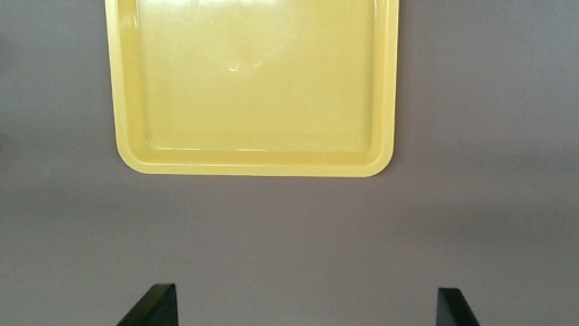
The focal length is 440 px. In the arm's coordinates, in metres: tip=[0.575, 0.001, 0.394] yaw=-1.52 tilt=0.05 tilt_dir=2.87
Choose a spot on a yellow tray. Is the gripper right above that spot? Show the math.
Yellow tray: pixel (252, 53)
Going straight down, the gripper lands at: (333, 130)
Offset right in the picture ≈ -0.097 m
Offset up in the picture ≈ 0.097 m
Picture right, in the arm's axes = (cos(yaw), sin(yaw)) = (cos(-1.52), sin(-1.52)) = (0.051, -0.999)
Picture up, in the arm's axes = (-sin(yaw), cos(yaw)) = (0.999, 0.051)
Move = offset right × picture right + offset up × picture up = -0.097 × (0.051, -0.999) + 0.097 × (0.999, 0.051) = (0.092, 0.102) m
New position = tip + move = (0.575, 0.001) + (0.092, 0.102) = (0.667, 0.103) m
Length of the move = √(0.092² + 0.102²) = 0.137 m
Lined up (within 0.02 m)? 0.137 ≥ 0.02, so no
